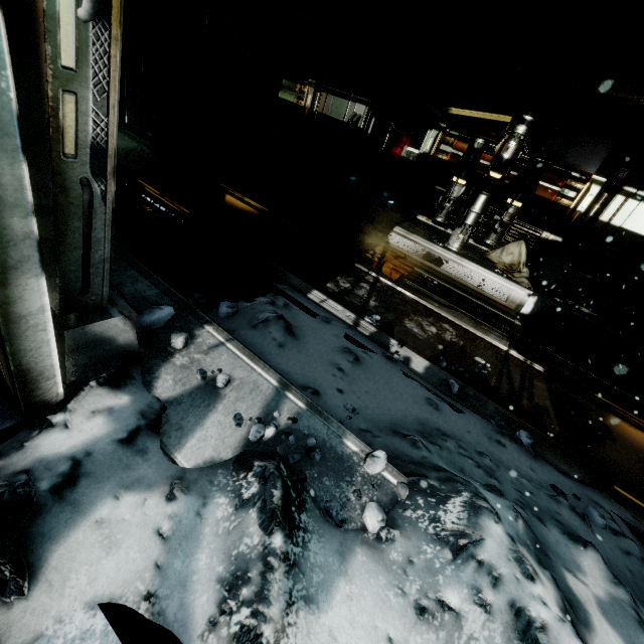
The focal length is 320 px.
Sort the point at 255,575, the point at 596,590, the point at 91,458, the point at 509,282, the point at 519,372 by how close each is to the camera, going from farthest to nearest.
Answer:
the point at 509,282, the point at 519,372, the point at 596,590, the point at 91,458, the point at 255,575

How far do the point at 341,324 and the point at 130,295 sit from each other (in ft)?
6.86

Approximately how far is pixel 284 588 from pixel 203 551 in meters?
0.31

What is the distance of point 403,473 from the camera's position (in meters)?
1.79

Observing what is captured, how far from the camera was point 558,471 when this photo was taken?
9.04ft

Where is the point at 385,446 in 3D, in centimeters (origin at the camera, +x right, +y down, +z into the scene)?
(41, 80, 207)

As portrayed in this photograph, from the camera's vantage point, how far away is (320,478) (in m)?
1.54

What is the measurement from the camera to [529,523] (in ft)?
5.57

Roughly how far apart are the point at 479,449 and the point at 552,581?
4.41 ft

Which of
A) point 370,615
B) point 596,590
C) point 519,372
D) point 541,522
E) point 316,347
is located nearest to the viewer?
point 370,615

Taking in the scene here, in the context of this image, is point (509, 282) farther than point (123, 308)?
Yes

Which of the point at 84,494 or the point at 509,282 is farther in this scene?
the point at 509,282

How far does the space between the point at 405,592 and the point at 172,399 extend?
1.30 meters

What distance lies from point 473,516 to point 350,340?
213 cm

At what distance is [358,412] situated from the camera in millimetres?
2451

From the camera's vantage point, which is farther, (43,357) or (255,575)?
(43,357)

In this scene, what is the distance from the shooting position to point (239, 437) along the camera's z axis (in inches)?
62.6

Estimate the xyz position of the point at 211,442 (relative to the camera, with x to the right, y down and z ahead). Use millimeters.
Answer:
(-521, 569, 1523)

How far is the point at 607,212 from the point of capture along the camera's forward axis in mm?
6250

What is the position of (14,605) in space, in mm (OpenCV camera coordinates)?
(-847, 780, 887)

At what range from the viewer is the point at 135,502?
1166 millimetres

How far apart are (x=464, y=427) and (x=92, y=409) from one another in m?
2.69

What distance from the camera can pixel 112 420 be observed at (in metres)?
1.38
